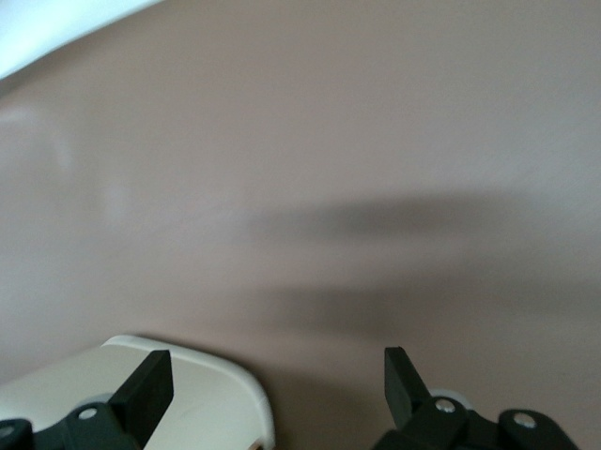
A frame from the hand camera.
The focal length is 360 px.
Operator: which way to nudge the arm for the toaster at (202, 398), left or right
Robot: left
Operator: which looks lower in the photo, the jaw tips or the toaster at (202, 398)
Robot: the toaster at (202, 398)
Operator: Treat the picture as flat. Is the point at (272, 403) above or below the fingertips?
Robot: below
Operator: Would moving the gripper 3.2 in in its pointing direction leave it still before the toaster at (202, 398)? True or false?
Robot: true
